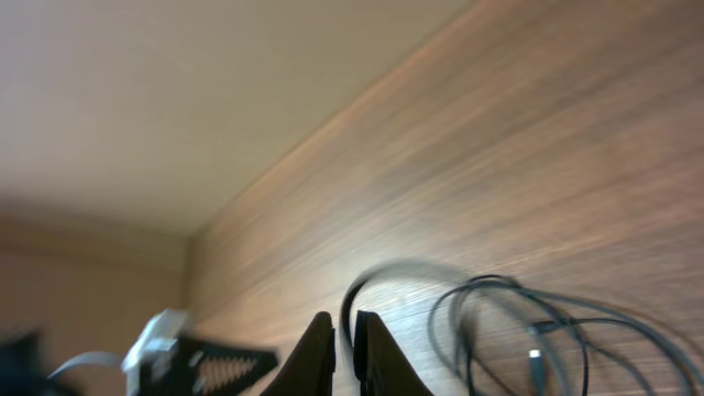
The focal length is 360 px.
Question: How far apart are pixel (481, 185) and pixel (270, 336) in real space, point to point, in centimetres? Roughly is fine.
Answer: 46 centimetres

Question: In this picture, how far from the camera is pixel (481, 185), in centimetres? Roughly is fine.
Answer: 43 centimetres

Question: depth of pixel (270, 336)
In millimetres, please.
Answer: 650 millimetres

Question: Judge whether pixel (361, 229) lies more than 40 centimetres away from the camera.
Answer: yes

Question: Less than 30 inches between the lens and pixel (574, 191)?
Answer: yes

